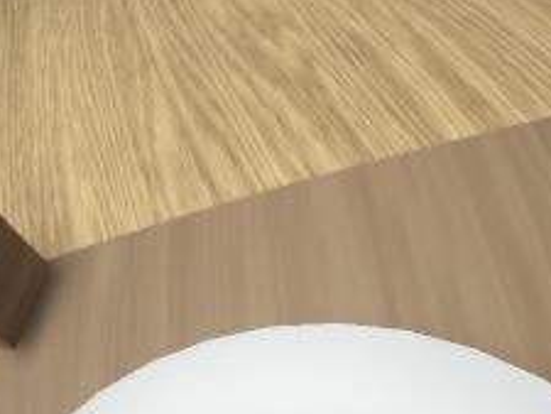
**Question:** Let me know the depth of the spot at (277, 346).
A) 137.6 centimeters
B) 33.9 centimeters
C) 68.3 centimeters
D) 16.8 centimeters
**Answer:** D)

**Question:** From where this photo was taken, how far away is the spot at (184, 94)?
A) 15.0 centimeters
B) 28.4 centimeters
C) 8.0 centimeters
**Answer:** B)

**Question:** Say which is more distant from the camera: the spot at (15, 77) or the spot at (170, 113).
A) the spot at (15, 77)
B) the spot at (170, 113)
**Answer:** A)

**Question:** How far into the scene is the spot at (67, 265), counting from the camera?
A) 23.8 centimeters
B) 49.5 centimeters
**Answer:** A)

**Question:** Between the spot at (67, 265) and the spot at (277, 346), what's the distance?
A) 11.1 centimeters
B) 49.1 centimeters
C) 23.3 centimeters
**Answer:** A)

